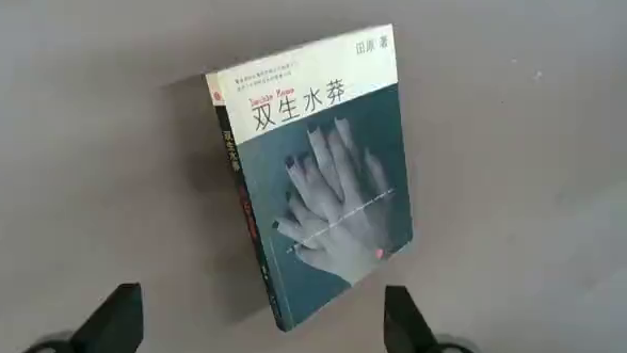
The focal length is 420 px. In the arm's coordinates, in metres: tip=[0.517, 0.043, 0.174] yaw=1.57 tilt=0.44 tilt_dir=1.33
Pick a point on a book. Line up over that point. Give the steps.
Book: at (308, 113)
Where the gripper would land: (183, 177)
Gap right in the picture ≈ 0.091 m
Gap up in the picture ≈ 0.047 m
Picture right, in the arm's axes = (cos(yaw), sin(yaw)) = (cos(1.57), sin(1.57)) = (0.001, 1.000)
Picture up, in the arm's axes = (-sin(yaw), cos(yaw)) = (-1.000, 0.001)
Move = gap right × picture right + gap up × picture up = 0.091 × (0.001, 1.000) + 0.047 × (-1.000, 0.001) = (-0.047, 0.091) m
Goal = tip + move = (0.517, 0.043) + (-0.047, 0.091) = (0.470, 0.134) m
Length of the move = √((-0.047)² + 0.091²) = 0.102 m
Lined up before the move (within 0.02 m)? 0.102 ≥ 0.02, so no
